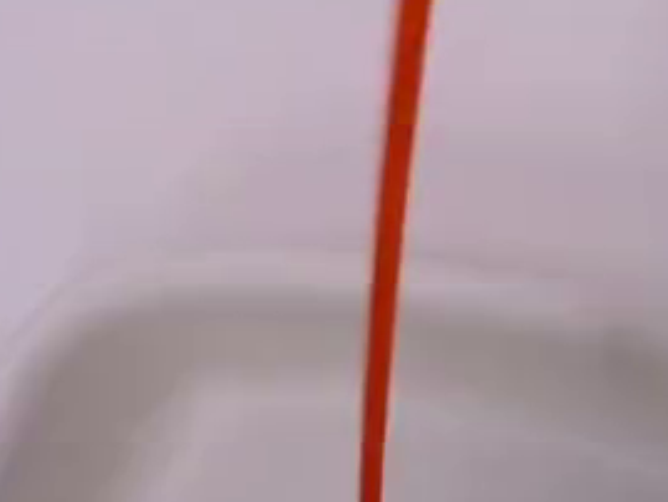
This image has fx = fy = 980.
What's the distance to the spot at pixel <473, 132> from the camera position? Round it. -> 9 inches
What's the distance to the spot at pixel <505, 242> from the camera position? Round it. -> 9 inches
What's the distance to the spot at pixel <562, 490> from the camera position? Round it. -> 8 inches
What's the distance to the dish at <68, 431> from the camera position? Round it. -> 8 inches
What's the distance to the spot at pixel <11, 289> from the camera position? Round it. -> 10 inches
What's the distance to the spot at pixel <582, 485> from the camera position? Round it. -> 8 inches
